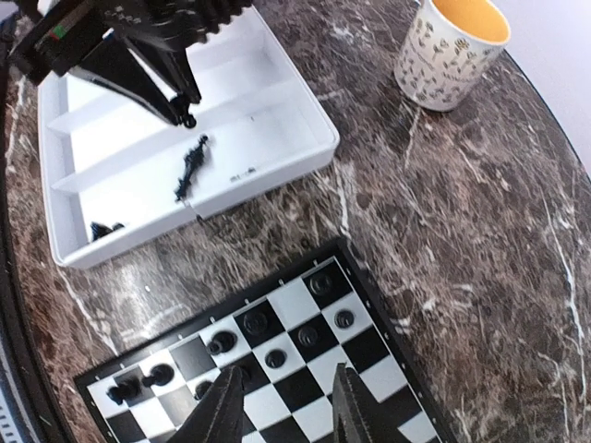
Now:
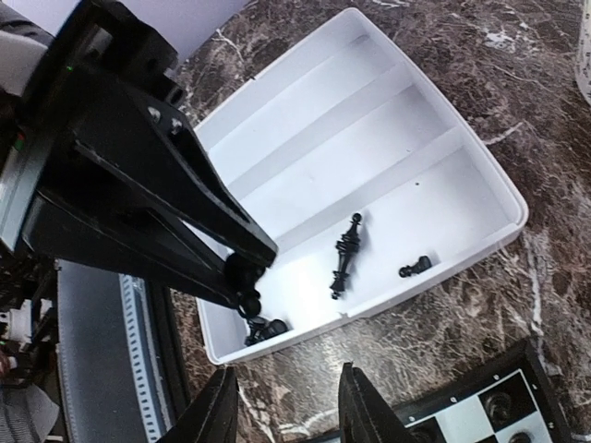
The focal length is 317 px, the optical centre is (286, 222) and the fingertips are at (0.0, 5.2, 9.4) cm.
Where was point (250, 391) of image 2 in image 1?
[90, 302]
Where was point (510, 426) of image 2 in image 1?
[333, 305]
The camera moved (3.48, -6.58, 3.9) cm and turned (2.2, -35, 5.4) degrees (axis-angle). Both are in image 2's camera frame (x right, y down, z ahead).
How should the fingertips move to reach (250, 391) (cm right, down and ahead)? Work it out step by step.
Match in image 1: (90, 302)
Lens distortion: too large to triangulate
Depth by eye ≈ 27.4 cm
Right of the camera ≈ -3.5 cm
Down from the camera ≈ 16.3 cm
Offset = (right, down, depth) − fingertips = (-3.5, 16.3, 27.4) − (0.0, 5.2, 9.4) = (-3.5, 11.1, 18.0) cm
Would closing now pinch that exact spot? no
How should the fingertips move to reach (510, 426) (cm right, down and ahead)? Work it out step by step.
Match in image 1: (333, 305)
Lens distortion: too large to triangulate
Depth by eye ≈ 13.7 cm
Right of the camera ≈ 14.2 cm
Down from the camera ≈ 13.0 cm
Offset = (right, down, depth) − fingertips = (14.2, 13.0, 13.7) − (0.0, 5.2, 9.4) = (14.2, 7.8, 4.3) cm
Would closing now pinch that exact spot? no
